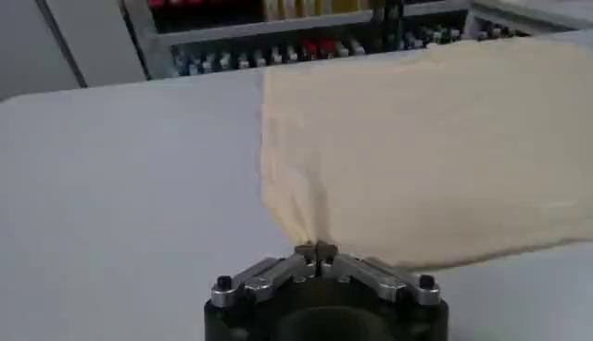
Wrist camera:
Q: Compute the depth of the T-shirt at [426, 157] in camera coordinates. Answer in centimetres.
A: 32.1cm.
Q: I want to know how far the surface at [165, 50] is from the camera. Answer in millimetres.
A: 1346mm.
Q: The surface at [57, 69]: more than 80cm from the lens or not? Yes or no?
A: Yes.
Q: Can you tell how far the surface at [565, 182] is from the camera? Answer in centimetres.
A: 27.8cm.
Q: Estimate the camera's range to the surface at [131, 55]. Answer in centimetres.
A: 175.8cm.
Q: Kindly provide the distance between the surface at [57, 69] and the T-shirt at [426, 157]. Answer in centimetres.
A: 216.7cm.
